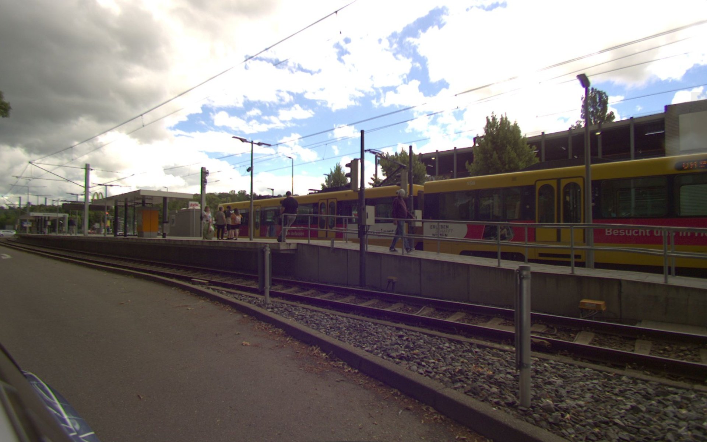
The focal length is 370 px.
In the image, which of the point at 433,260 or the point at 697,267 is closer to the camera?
the point at 433,260

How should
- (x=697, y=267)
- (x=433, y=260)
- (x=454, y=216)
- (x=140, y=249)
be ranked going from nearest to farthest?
(x=433, y=260) < (x=697, y=267) < (x=454, y=216) < (x=140, y=249)

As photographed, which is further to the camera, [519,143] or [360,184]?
[519,143]

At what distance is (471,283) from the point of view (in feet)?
26.1

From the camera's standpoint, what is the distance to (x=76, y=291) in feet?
29.4

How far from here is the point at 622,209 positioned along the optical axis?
10.9 metres

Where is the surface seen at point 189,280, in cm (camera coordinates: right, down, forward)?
(-462, 170, 1068)

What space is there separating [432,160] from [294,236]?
2725cm

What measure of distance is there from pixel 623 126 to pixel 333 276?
112 ft

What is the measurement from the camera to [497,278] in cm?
758

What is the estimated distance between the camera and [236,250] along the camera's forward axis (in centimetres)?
1302

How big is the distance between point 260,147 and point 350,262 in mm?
8003

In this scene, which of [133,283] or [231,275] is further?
[231,275]

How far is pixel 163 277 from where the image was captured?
11591 millimetres

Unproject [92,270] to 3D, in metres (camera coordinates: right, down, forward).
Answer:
(-9.34, 1.81, 13.42)

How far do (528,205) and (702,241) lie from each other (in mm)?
4401

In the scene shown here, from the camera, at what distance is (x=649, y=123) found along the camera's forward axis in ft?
103

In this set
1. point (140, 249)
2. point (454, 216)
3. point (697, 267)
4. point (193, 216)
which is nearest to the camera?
point (697, 267)

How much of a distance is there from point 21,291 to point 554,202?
49.7 ft

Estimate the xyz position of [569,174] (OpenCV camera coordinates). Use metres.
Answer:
(7.11, -1.40, 11.78)

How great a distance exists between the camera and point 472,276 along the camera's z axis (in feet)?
25.9

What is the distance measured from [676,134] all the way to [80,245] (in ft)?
160

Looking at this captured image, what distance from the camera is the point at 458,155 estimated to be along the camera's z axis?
4381 cm
